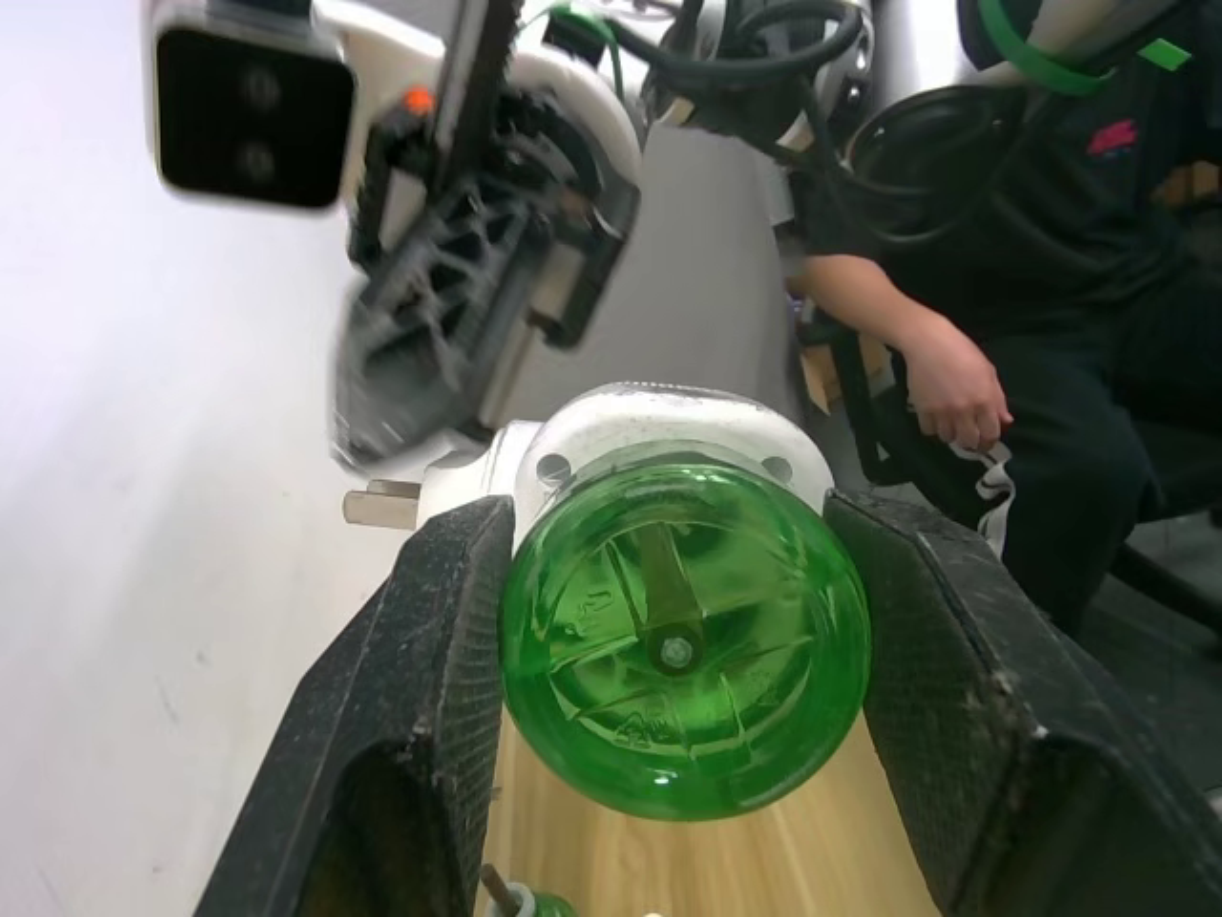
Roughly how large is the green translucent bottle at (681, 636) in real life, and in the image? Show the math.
Actual span ≈ 4.0 cm
Endpoints: (501, 636), (867, 636)
Apparent span = 867 - 501 = 366 px
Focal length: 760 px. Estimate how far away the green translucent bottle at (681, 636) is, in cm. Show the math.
Depth = focal length × actual span / apparent span = 760 × 4.0 / 366 = 8.3 cm
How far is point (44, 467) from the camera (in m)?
0.259
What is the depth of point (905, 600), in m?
0.074
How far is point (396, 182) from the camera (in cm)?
17.0
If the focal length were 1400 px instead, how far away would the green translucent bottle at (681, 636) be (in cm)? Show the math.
Depth = focal length × actual span / apparent span = 1400 × 4.0 / 366 = 15.3 cm
